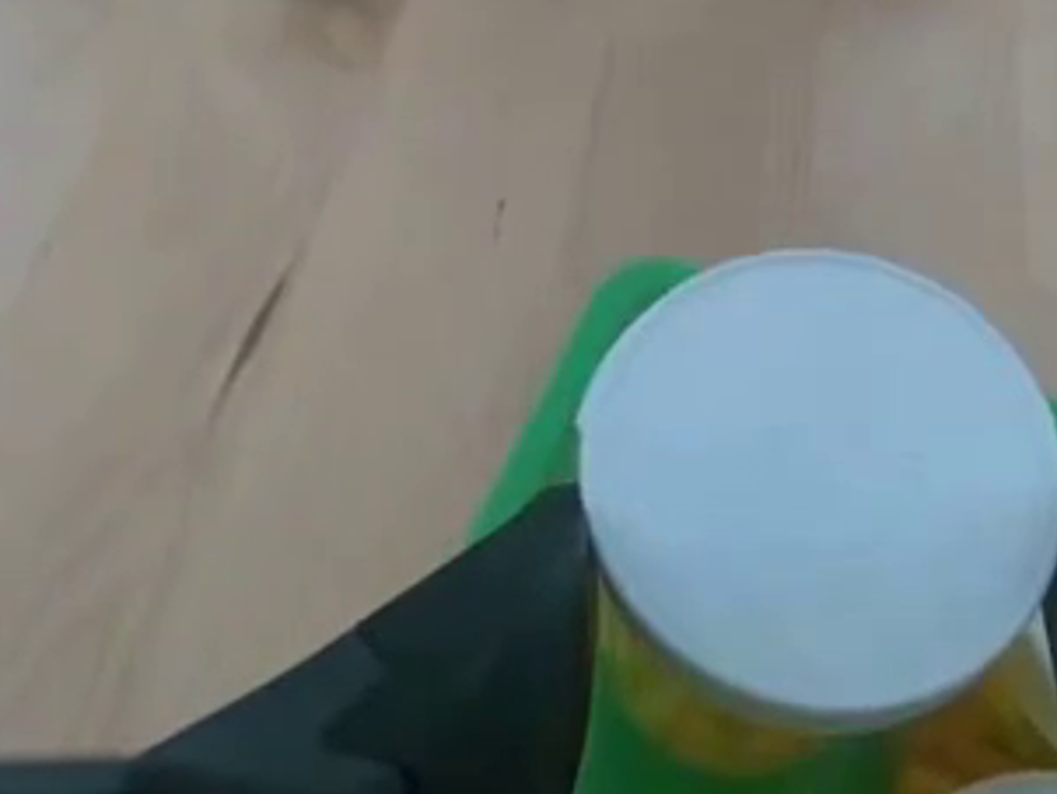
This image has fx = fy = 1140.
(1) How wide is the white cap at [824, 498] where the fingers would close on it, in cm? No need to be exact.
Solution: about 5 centimeters
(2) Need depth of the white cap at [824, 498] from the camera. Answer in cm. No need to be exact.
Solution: about 10 centimeters
